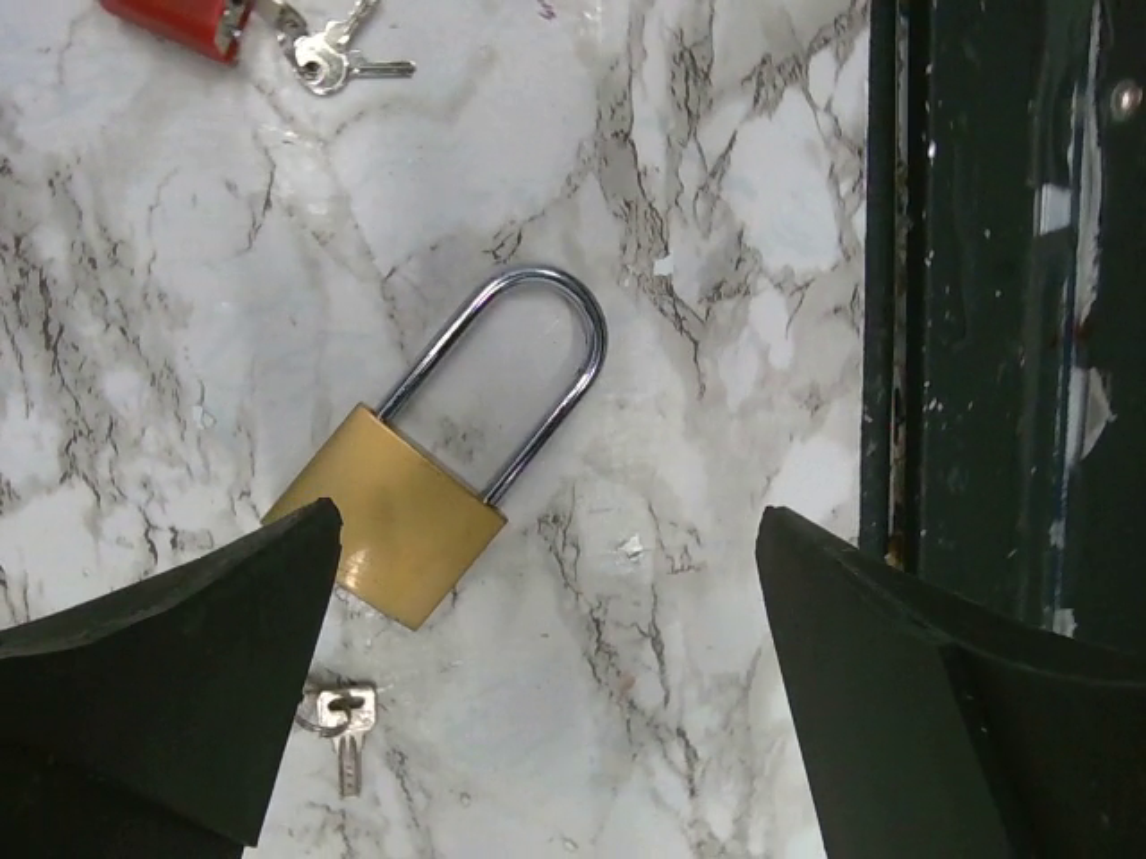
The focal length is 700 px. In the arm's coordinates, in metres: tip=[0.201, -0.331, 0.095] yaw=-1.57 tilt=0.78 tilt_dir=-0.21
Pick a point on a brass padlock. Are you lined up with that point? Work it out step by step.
Brass padlock: pixel (416, 527)
Where the gripper would land if lowered vertically: (509, 468)
Offset right in the picture ~ -0.029 m
Offset up in the picture ~ -0.014 m
Picture right, in the arm's axes = (cos(yaw), sin(yaw)) = (cos(-1.57), sin(-1.57)) = (0.001, -1.000)
Picture up, in the arm's axes = (-sin(yaw), cos(yaw)) = (1.000, 0.001)
Move = offset right * picture right + offset up * picture up = -0.029 * (0.001, -1.000) + (-0.014) * (1.000, 0.001) = (-0.014, 0.029) m
New position = tip + move = (0.201, -0.331) + (-0.014, 0.029) = (0.187, -0.302) m
Distance to move = sqrt((-0.014)**2 + 0.029**2) = 0.032 m
Lined up (within 0.02 m)? 0.032 >= 0.02, so no
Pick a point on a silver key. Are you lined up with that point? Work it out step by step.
Silver key: pixel (341, 707)
Where the gripper would land if lowered vertically: (509, 468)
Offset right in the picture ~ -0.056 m
Offset up in the picture ~ -0.076 m
Picture right, in the arm's axes = (cos(yaw), sin(yaw)) = (cos(-1.57), sin(-1.57)) = (0.001, -1.000)
Picture up, in the arm's axes = (-sin(yaw), cos(yaw)) = (1.000, 0.001)
Move = offset right * picture right + offset up * picture up = -0.056 * (0.001, -1.000) + (-0.076) * (1.000, 0.001) = (-0.076, 0.056) m
New position = tip + move = (0.201, -0.331) + (-0.076, 0.056) = (0.125, -0.275) m
Distance to move = sqrt((-0.076)**2 + 0.056**2) = 0.094 m
Lined up (within 0.02 m)? 0.094 >= 0.02, so no
